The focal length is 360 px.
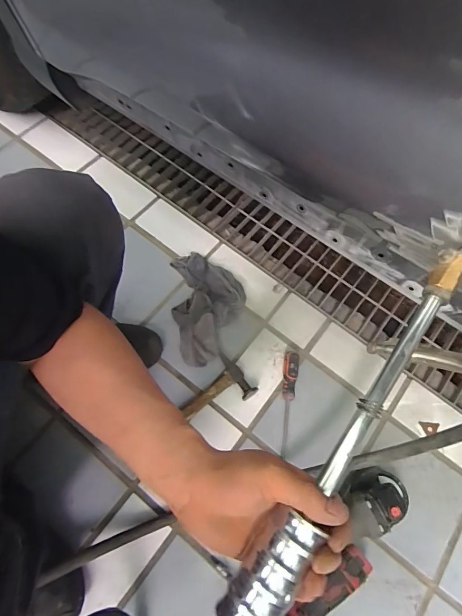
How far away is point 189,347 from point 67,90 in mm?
536

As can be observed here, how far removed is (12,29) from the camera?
63.5 centimetres

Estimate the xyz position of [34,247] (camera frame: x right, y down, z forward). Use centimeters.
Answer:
(-18.4, -5.7, 34.0)

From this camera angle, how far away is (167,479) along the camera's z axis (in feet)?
0.982

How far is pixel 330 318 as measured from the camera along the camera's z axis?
83.4cm

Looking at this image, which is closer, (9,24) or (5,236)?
(5,236)

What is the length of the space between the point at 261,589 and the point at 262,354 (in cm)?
53.2

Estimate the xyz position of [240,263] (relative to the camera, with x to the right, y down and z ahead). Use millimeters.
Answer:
(22, -106, 872)

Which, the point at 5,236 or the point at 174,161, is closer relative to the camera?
the point at 5,236

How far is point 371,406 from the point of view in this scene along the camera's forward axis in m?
0.306

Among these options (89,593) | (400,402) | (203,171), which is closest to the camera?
(89,593)

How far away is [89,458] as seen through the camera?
70.4 centimetres

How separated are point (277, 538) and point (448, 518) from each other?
2.059 ft

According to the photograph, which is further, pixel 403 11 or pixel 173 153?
pixel 173 153

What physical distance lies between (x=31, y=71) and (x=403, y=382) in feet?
3.228

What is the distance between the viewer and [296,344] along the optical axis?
31.91 inches

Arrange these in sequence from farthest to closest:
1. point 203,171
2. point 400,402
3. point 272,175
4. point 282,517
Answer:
point 203,171 > point 400,402 > point 272,175 > point 282,517

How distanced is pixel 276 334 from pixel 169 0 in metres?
1.006

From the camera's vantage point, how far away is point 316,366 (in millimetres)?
794

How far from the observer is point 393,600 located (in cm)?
64.9

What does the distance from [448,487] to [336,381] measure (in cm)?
29.7

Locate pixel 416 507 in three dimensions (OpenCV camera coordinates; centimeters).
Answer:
(36.5, 39.1, 71.3)

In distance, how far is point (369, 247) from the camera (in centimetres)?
47.3
